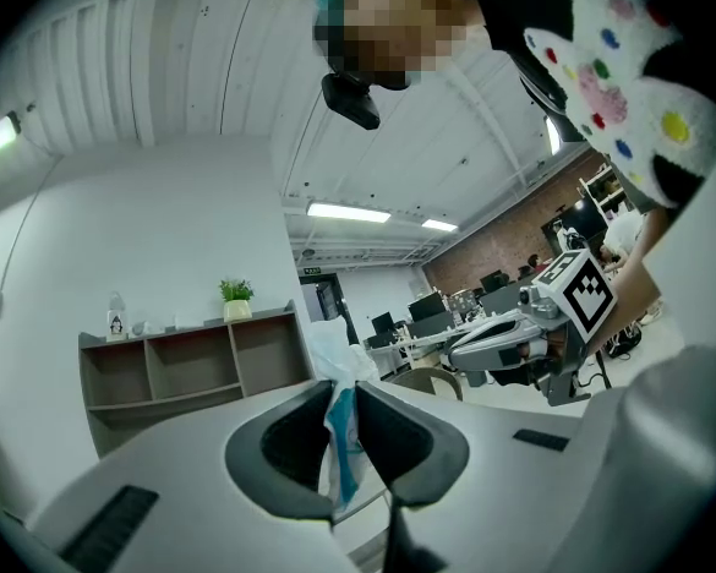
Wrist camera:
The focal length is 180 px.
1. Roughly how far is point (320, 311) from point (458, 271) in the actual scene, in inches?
About 152.4 in.
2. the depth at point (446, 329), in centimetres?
The camera is 232.6 cm from point (446, 329).
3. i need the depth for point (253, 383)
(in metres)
I'd estimate 0.590 m.
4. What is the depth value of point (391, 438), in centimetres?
I'd estimate 7.3 cm.
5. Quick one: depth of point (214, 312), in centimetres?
It's 60.4 cm away.
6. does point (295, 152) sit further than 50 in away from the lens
yes
